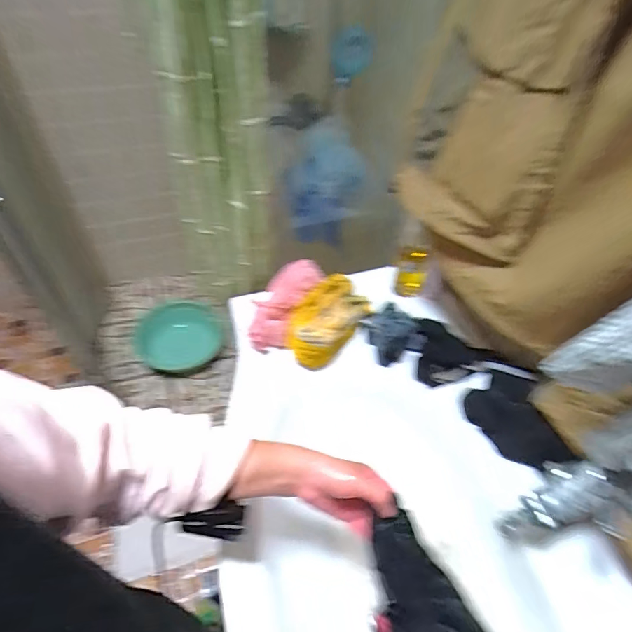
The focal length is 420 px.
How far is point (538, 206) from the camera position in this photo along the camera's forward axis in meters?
0.491

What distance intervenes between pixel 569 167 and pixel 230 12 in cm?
42.7

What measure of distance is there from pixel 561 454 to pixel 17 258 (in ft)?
4.167

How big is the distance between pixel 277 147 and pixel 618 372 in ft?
3.004

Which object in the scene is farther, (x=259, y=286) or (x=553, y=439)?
(x=259, y=286)

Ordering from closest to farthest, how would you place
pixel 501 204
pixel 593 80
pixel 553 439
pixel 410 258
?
pixel 593 80 → pixel 501 204 → pixel 553 439 → pixel 410 258

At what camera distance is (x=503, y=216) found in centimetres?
52.1

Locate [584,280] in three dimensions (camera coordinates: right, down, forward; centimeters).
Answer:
(30.0, -4.0, 46.4)

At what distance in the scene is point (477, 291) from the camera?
595 mm

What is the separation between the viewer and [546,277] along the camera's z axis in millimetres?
505

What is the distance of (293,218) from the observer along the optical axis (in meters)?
0.979

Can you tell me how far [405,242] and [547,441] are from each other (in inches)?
17.05

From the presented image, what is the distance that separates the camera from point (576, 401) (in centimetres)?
52.7

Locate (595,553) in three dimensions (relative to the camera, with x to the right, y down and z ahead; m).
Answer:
(0.368, 0.312, 0.546)

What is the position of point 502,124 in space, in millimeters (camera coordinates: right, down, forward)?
(222, -229, 495)

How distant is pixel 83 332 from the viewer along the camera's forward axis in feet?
6.170

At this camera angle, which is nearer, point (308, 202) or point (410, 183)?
point (410, 183)

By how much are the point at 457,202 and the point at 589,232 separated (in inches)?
6.63

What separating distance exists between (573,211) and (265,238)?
493mm

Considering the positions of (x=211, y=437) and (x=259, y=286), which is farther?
(x=259, y=286)

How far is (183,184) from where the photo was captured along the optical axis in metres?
0.657

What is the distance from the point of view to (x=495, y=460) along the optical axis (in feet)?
2.037

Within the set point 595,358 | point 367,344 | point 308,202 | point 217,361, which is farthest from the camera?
point 217,361
